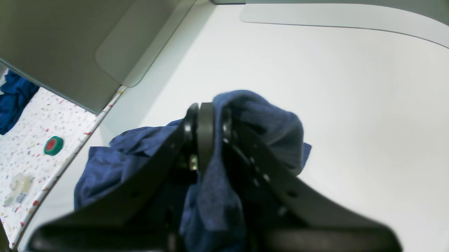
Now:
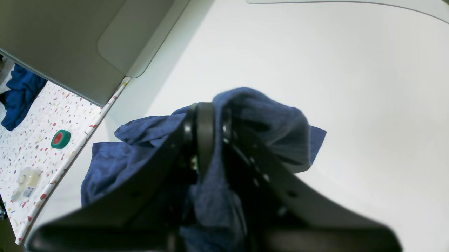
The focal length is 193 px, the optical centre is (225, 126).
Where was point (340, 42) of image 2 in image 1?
[325, 63]
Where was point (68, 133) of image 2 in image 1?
[62, 139]
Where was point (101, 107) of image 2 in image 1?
[96, 115]
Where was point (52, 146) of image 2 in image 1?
[45, 152]
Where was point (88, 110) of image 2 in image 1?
[82, 117]
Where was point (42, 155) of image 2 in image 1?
[35, 161]
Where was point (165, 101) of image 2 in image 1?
[160, 112]
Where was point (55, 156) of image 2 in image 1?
[48, 163]
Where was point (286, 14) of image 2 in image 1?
[277, 33]
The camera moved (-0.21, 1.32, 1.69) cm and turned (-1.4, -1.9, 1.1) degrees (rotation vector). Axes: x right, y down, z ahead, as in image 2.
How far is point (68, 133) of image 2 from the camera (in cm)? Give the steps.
Match in image 1: (62, 139)
Lens distortion: small
With the camera's turn undone = (62, 139) rotated by (1.4, 1.9, -1.1) degrees = (73, 137)
Shift in x = 73 - 68 = 5 px, too small to triangulate
Estimated depth ≈ 48.6 cm
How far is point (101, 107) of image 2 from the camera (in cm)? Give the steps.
Match in image 1: (96, 115)
Lens distortion: small
With the camera's turn undone = (96, 115) rotated by (1.4, 1.9, -1.1) degrees = (105, 113)
Shift in y = 113 - 107 = 6 px, too small to triangulate
Estimated depth ≈ 47.6 cm
